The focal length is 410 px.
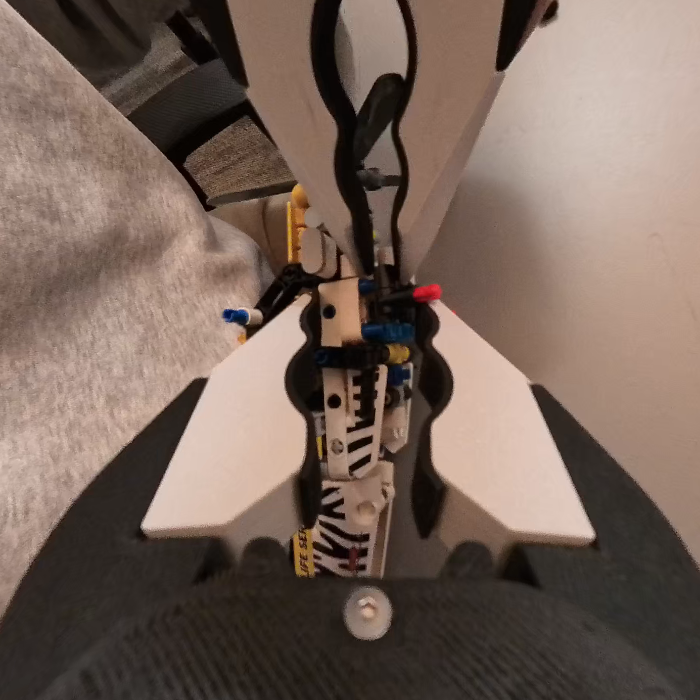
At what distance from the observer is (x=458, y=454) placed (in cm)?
7.5

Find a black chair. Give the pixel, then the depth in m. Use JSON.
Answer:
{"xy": [200, 98], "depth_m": 0.385}

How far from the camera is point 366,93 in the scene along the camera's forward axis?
0.25 m

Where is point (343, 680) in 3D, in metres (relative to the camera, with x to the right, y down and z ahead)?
(0.000, 0.036, 0.046)

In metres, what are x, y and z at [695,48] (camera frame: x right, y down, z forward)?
(0.151, -0.132, 0.164)

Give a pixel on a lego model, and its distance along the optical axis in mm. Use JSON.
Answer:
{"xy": [353, 423], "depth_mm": 143}

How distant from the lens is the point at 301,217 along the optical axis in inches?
6.01

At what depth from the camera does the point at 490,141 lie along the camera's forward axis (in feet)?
0.65

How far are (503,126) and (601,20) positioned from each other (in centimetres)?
6.7

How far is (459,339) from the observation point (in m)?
0.10

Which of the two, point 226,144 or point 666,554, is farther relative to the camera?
point 226,144

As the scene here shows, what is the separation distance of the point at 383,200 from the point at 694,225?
5.51 inches

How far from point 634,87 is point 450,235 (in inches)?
4.07

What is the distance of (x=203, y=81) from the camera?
0.39 m

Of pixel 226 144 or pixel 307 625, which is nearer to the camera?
pixel 307 625

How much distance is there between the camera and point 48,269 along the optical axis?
19.4cm

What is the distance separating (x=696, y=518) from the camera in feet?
0.43

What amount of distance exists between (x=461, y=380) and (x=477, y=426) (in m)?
0.01
